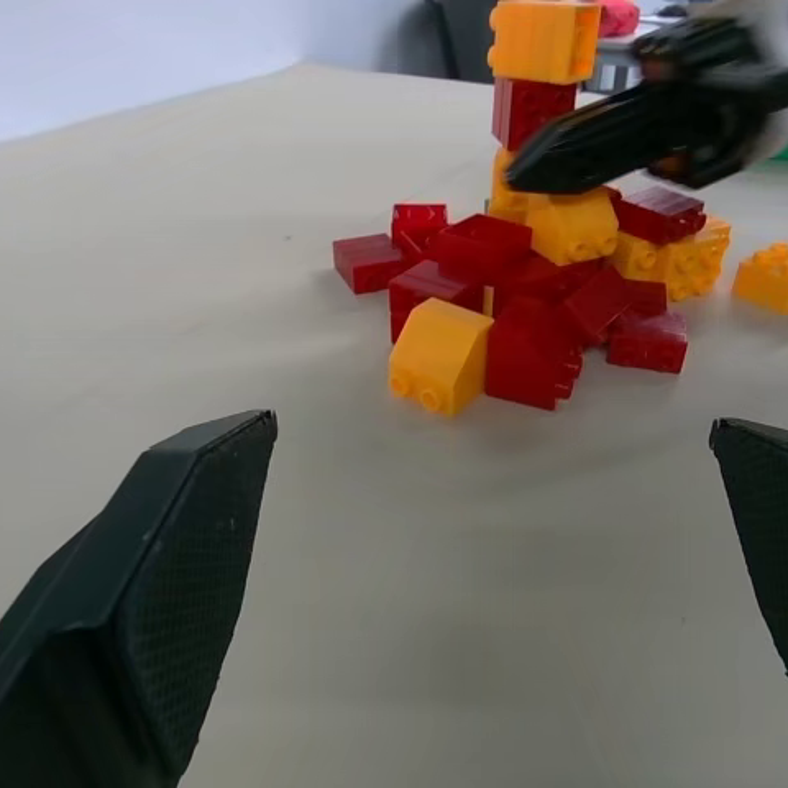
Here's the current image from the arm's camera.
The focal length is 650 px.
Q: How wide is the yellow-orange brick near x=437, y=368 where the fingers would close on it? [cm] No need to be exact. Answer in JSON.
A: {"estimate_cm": 4}
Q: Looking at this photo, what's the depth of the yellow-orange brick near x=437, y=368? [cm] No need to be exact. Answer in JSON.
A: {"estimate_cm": 24}
